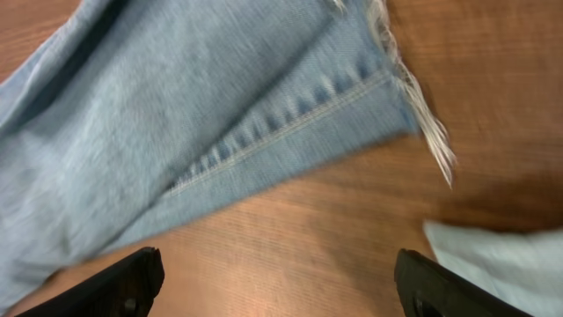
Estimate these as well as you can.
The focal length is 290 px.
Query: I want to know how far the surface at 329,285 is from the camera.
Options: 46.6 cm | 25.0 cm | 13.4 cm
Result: 13.4 cm
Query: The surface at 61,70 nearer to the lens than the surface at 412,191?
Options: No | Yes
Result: No
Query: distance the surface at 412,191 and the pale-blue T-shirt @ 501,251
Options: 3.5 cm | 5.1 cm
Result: 3.5 cm
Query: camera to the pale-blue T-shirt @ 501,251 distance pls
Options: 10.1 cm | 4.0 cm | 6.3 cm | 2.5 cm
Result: 10.1 cm
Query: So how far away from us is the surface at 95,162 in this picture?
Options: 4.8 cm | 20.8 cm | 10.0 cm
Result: 20.8 cm
